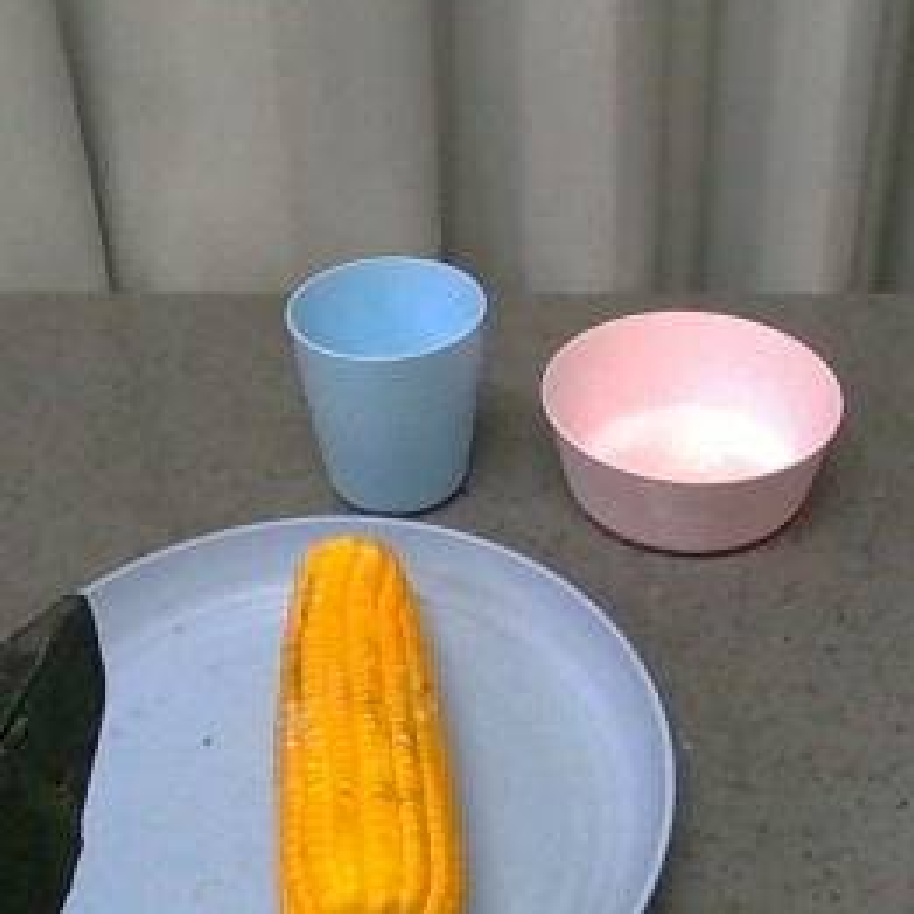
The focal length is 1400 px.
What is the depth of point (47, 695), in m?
0.089
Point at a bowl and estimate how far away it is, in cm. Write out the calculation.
Position in the image: (691, 421)
Edge pixels: (555, 432), (835, 432)
Size in pixels = 835 − 555 = 280 px
True size ≈ 11.3 cm
Distance from the camera = focal length × true size / size in pixels = 1400 × 11.3 / 280 = 56.5 cm
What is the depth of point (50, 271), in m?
0.716
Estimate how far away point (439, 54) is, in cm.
68.2
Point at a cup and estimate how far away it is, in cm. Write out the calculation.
Position in the image: (404, 449)
Edge pixels: (302, 385), (474, 385)
Size in pixels = 474 − 302 = 172 px
True size ≈ 6.5 cm
Distance from the camera = focal length × true size / size in pixels = 1400 × 6.5 / 172 = 52.9 cm
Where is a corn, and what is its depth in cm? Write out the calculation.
Position in the image: (365, 782)
Edge pixels: (278, 761), (446, 761)
Size in pixels = 446 − 278 = 168 px
True size ≈ 4.7 cm
Distance from the camera = focal length × true size / size in pixels = 1400 × 4.7 / 168 = 39.2 cm
